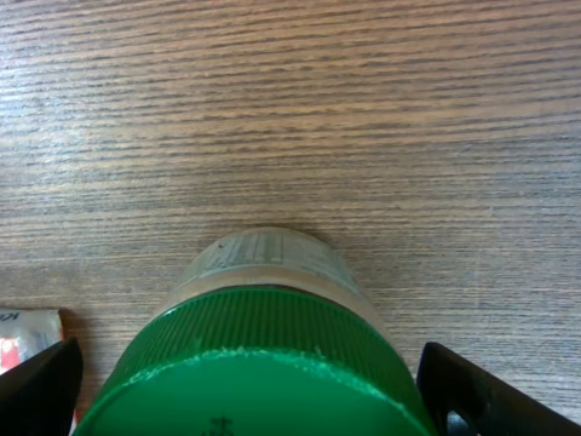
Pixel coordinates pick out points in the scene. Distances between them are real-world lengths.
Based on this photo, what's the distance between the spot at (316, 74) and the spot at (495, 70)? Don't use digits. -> Two inches
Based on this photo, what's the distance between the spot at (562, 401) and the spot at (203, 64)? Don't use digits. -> Seven inches
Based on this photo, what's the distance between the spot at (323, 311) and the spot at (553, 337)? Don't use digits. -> Four inches
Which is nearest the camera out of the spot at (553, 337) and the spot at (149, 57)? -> The spot at (149, 57)
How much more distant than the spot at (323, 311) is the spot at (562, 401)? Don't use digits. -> Three inches
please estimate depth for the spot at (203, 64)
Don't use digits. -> Five inches
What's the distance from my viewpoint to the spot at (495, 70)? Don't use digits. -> Five inches
